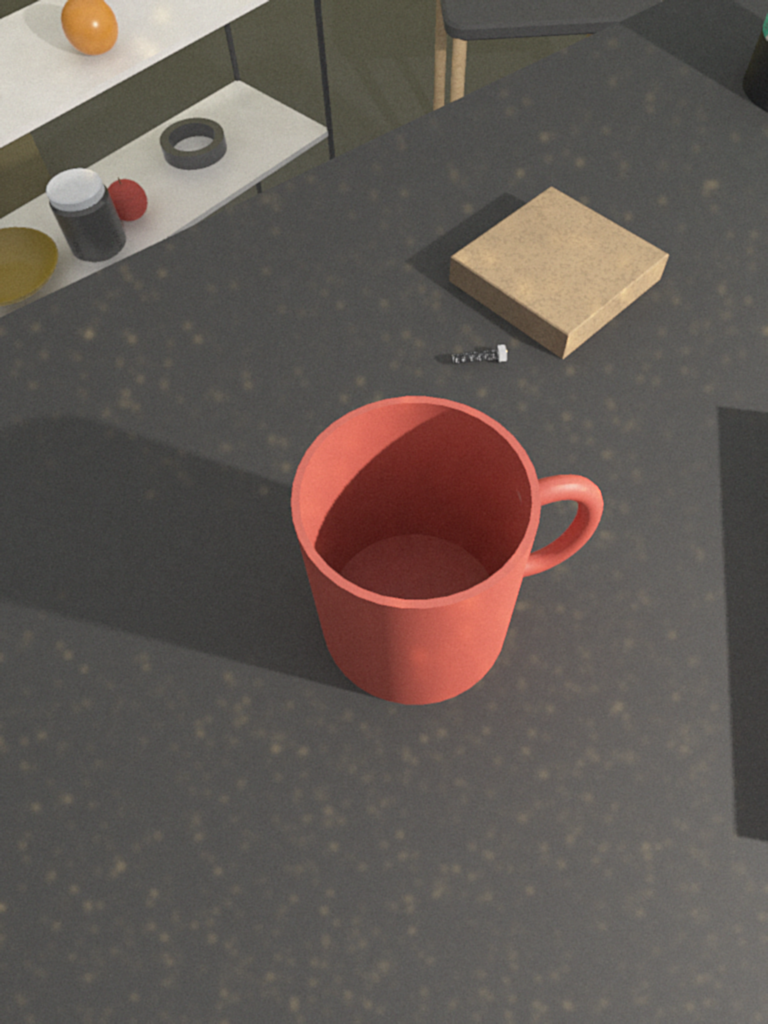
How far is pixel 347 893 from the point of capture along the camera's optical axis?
304 millimetres

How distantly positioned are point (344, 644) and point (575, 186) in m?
0.387

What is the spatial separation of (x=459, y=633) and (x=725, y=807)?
14.7 centimetres

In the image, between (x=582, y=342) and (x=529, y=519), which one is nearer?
(x=529, y=519)

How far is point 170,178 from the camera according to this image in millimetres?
1212

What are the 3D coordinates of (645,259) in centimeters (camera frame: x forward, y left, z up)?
(45.6, -15.9, 15.3)

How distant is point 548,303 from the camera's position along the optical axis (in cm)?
44.0

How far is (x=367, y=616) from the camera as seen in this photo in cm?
26.3

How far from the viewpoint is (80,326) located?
470 millimetres

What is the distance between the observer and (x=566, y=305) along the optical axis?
0.439 metres

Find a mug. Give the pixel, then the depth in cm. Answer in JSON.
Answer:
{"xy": [424, 538], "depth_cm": 38.2}

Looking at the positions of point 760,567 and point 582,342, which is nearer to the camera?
point 760,567

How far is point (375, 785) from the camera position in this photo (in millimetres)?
325

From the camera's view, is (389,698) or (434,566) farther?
(434,566)

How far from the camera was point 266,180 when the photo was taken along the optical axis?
1978 millimetres

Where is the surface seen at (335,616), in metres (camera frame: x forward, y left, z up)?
(0.285, 0.018, -0.040)

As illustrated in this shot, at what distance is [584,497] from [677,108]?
43.1 cm

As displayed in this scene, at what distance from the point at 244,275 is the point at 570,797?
366 mm
